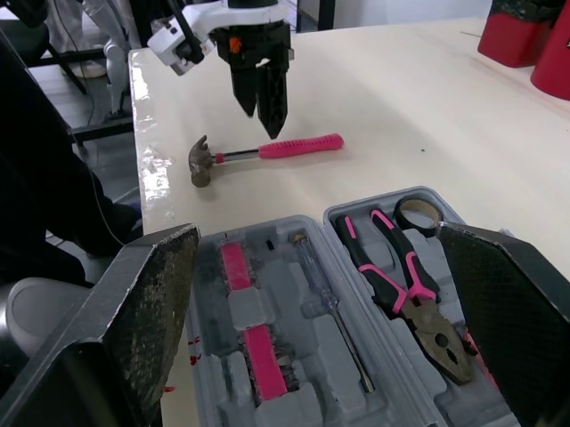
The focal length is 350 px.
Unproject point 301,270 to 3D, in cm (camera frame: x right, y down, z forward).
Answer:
(1.2, 4.4, 28.1)

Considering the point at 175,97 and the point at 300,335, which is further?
the point at 175,97

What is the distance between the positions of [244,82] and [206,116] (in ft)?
0.495

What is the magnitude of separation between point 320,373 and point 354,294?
0.201 ft

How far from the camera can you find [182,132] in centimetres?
44.5

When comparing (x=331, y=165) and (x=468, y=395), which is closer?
(x=468, y=395)

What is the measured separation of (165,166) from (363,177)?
0.222 metres

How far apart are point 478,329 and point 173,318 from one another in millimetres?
71

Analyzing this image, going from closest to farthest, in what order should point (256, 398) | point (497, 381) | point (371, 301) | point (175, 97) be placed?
point (497, 381)
point (256, 398)
point (371, 301)
point (175, 97)

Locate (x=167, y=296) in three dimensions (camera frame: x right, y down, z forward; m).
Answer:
(-0.026, 0.018, 0.076)

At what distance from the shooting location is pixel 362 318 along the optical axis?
0.796 feet

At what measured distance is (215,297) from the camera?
0.866 ft

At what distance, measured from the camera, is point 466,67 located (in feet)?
2.017

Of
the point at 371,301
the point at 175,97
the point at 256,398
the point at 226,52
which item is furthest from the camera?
the point at 175,97

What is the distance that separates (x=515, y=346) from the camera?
2.67 inches

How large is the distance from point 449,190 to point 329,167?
13.1 centimetres

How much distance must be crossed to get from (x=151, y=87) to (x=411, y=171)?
40.1 centimetres

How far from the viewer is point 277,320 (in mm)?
250

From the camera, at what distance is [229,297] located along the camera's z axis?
0.834 ft

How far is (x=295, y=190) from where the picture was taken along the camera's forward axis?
0.363 meters

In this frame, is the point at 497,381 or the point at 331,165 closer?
the point at 497,381

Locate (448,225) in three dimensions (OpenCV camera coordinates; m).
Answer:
(0.045, 0.003, 0.095)

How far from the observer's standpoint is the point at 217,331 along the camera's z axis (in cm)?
24.5
